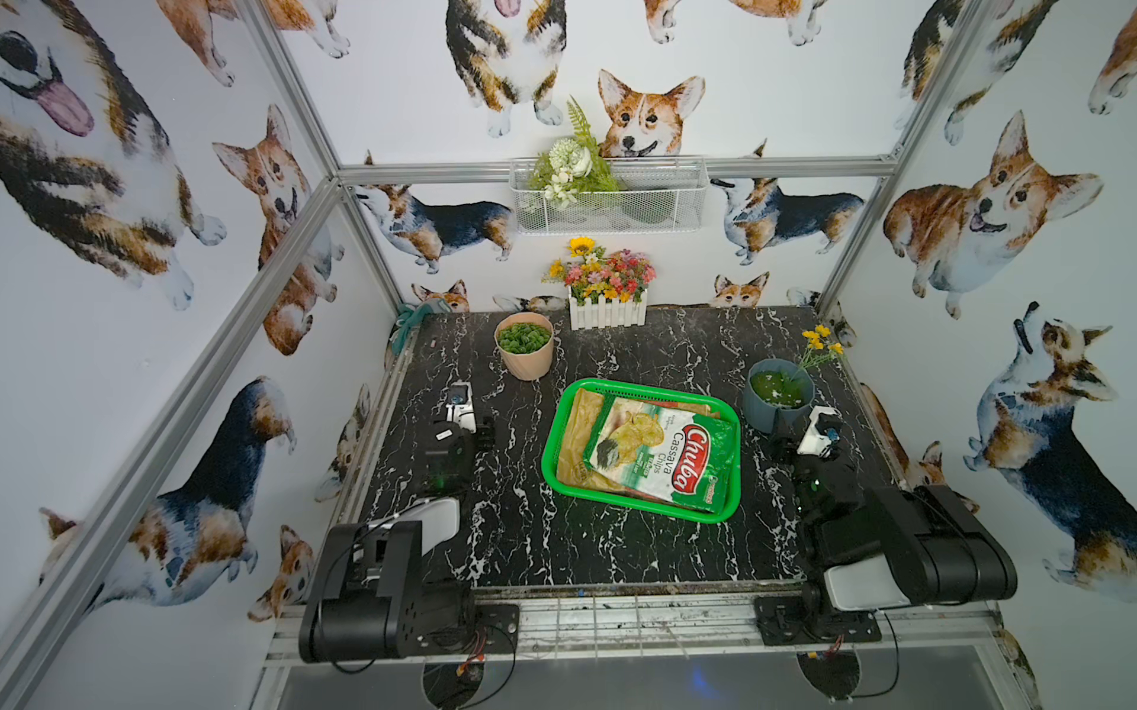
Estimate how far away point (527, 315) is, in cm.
108.4
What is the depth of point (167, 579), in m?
0.56
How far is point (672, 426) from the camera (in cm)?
89.5
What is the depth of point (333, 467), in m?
0.94
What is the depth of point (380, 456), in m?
0.97
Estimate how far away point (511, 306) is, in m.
1.26
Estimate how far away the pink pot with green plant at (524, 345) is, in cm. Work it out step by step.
Actual size ~ 16.3 cm
Edge pixels: (524, 312), (524, 378)
Size in pixels = 378 - 312 = 66 px
Focal length ~ 440 px
Distance from the camera = focal length * actual size / size in pixels = 440 * 16.3 / 66 = 108.7 cm
